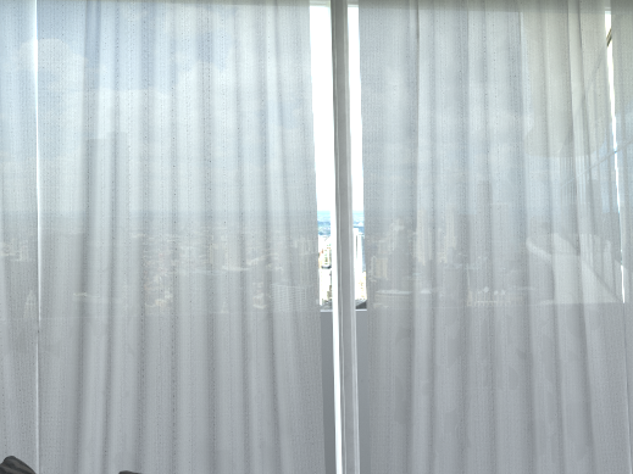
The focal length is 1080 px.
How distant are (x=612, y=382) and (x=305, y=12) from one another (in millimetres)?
2009

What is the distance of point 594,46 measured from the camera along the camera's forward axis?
4587 mm

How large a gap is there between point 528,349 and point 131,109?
6.20 feet

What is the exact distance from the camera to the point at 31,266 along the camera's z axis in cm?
419

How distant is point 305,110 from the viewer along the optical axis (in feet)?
14.4

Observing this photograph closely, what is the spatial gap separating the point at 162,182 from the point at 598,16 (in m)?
1.99

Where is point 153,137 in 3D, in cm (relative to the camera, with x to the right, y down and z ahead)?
(-65, -40, 427)

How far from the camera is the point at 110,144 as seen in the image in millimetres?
4270

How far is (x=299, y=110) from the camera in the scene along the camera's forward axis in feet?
14.4

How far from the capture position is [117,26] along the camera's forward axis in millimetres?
4284

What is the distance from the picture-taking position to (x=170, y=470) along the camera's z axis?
166 inches

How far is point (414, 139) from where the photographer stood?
4.37m

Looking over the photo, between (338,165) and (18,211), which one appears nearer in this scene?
(18,211)

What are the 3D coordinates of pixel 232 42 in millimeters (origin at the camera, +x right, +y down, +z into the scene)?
(-343, -796, 4372)

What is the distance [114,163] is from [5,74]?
55 cm

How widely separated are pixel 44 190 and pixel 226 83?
0.85 metres

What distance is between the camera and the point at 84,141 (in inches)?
165

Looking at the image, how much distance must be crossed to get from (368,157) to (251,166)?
0.48 m

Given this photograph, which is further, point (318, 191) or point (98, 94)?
point (318, 191)

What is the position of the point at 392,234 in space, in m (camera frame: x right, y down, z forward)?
(0.31, -0.01, 4.44)
